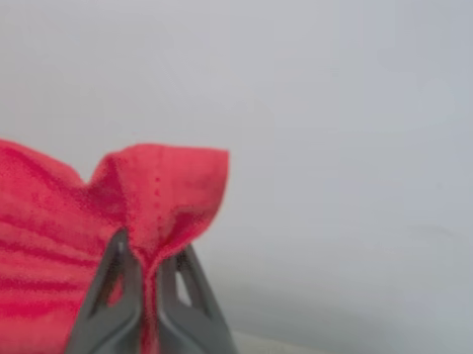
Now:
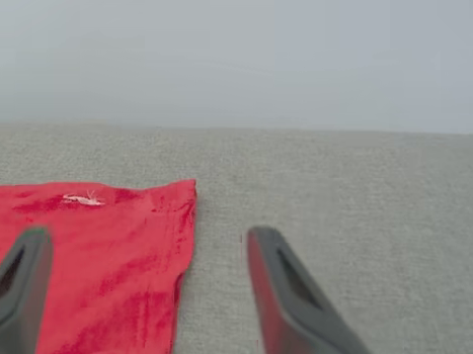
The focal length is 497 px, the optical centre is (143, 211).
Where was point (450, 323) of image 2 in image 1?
out of view
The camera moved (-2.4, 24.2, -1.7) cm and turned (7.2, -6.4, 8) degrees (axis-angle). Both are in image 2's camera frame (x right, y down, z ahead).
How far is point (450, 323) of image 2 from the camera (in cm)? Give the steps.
In image 1: out of view, so can't triangulate
Depth ≈ 23.9 cm
